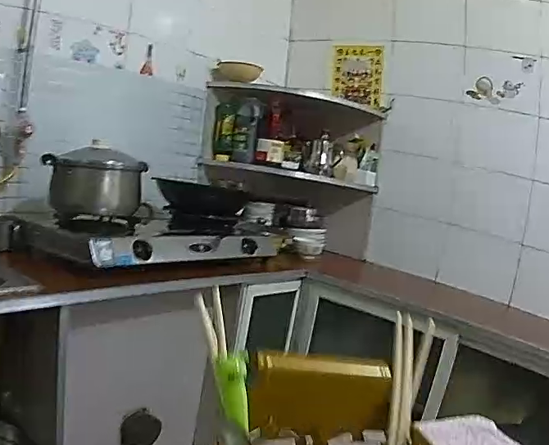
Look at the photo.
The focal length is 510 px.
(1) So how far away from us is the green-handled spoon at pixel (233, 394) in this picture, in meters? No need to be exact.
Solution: 0.31 meters
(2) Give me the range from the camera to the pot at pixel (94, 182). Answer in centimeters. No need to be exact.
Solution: 120 centimeters
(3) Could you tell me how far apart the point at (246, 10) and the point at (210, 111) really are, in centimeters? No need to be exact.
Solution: 53 centimeters
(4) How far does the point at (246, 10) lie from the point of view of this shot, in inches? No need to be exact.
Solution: 85 inches
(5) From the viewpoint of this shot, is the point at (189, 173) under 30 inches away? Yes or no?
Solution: No
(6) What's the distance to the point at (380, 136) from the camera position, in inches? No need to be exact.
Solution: 85 inches
